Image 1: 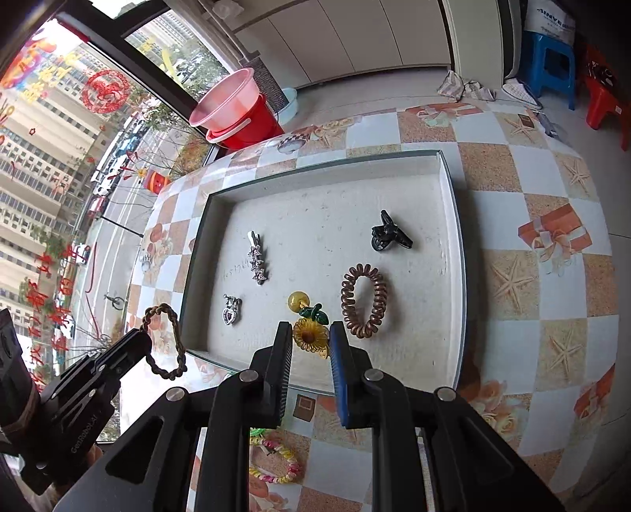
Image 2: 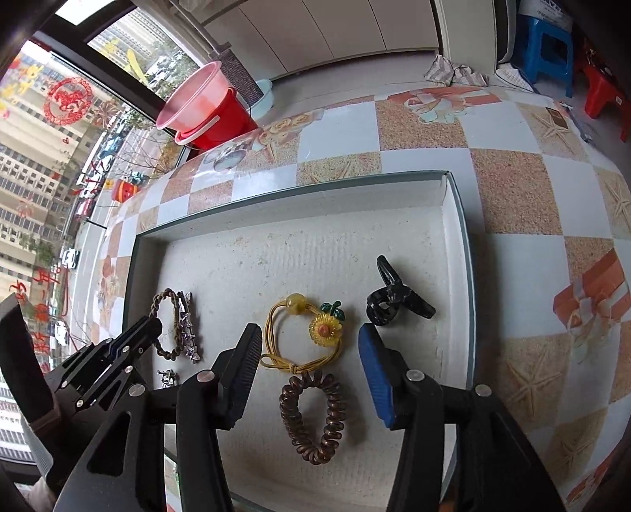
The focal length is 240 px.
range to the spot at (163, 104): 806 millimeters.
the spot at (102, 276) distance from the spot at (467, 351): 518 millimeters.
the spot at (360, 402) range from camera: 123 millimeters.
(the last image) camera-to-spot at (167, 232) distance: 206 millimeters.
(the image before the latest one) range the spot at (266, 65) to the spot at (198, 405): 1623 millimeters.
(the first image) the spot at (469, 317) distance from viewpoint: 165 millimeters.
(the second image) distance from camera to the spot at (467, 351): 86 millimeters.
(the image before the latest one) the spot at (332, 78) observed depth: 1136 millimeters.
